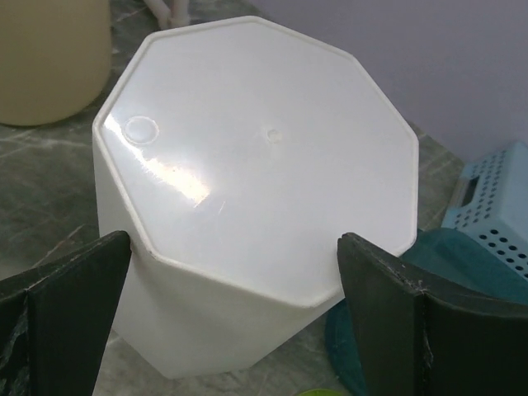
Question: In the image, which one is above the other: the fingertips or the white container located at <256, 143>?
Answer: The white container located at <256, 143>

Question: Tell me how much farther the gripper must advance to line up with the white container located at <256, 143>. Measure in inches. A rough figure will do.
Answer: About 2 inches

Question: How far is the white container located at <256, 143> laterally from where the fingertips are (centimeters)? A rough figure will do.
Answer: 1 centimeter right

